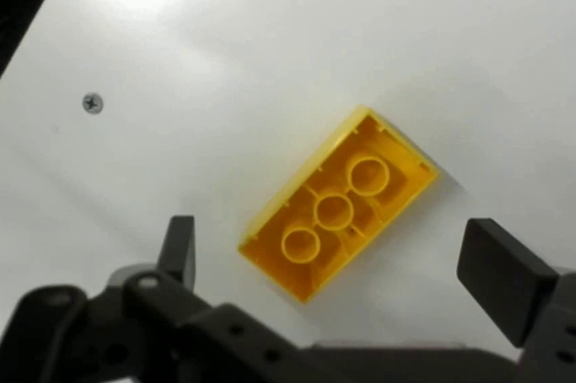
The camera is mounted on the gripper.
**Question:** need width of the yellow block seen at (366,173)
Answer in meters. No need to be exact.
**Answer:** 0.03

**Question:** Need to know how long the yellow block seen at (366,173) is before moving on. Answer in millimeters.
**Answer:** 66

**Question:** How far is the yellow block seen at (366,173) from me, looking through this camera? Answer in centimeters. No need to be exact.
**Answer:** 16

